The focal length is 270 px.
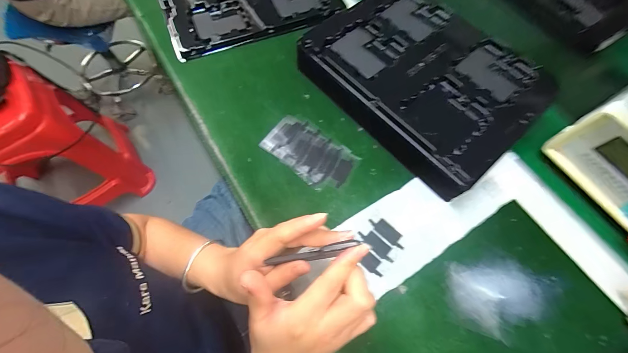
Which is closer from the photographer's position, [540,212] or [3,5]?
[540,212]

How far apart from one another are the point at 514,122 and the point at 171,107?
4.580 feet

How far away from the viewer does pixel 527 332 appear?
285 mm

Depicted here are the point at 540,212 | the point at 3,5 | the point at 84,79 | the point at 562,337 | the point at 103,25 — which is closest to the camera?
the point at 562,337

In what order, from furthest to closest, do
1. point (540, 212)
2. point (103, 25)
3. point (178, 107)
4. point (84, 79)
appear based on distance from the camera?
point (178, 107) > point (84, 79) > point (103, 25) > point (540, 212)

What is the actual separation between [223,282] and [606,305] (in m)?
0.42

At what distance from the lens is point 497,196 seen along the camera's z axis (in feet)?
1.14

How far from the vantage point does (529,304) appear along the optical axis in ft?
0.97

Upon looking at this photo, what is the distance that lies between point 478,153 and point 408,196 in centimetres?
9.3

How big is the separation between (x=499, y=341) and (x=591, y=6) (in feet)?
1.94

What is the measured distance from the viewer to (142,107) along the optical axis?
4.227ft

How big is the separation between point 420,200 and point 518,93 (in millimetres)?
187

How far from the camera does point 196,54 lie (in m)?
0.43

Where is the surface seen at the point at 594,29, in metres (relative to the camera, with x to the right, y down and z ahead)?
(0.482, -0.252, 0.457)

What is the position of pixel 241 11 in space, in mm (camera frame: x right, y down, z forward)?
(-123, -283, 455)

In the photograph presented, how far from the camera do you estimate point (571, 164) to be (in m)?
0.34

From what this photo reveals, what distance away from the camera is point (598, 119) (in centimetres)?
29.2

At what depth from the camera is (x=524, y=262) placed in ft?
1.03

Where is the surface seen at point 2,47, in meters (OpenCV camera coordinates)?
(-0.853, -0.355, 0.731)

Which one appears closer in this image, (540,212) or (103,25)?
(540,212)

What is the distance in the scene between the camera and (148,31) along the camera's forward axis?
1.449ft

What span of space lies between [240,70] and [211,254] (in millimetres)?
275

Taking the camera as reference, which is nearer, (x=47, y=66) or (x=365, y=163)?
(x=365, y=163)
